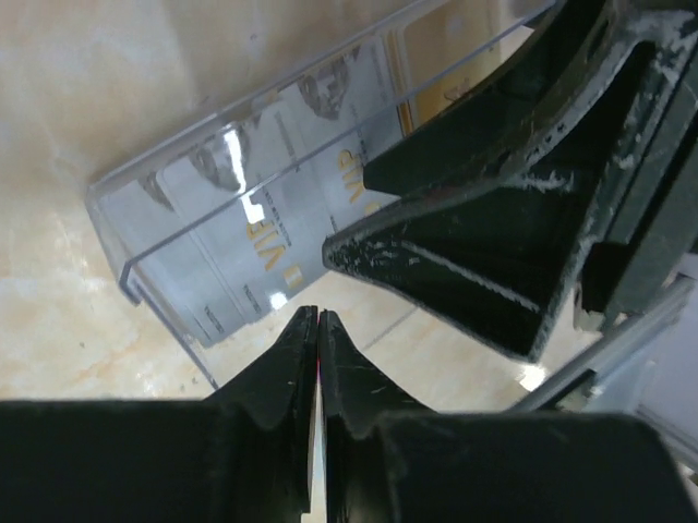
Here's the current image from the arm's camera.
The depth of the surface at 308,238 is 21.4 centimeters.
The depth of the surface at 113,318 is 19.0 centimeters.
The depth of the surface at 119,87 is 15.2 centimeters.
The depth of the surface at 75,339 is 18.4 centimeters.
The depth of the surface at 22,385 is 17.9 centimeters.
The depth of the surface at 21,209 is 15.1 centimeters.
